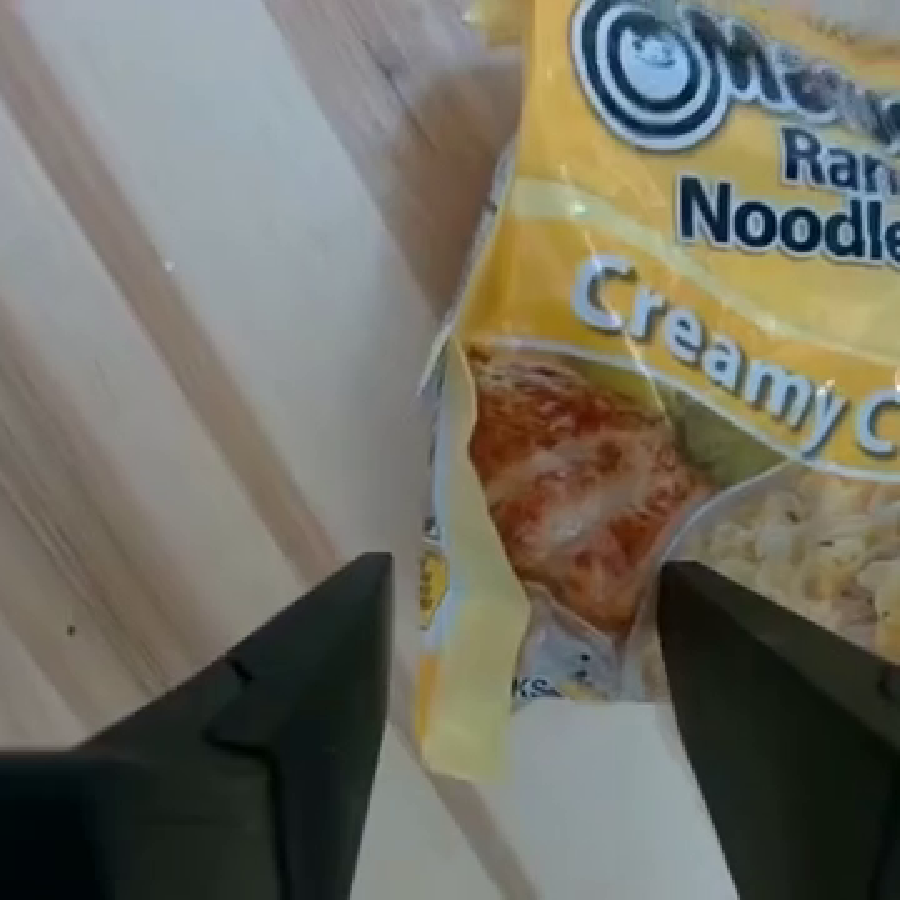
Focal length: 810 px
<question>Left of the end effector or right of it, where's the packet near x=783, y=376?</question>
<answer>That's right.</answer>
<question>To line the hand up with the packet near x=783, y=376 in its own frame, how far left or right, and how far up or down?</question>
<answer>It's 3.3 cm to the right and 2.8 cm up in the gripper's frame.</answer>
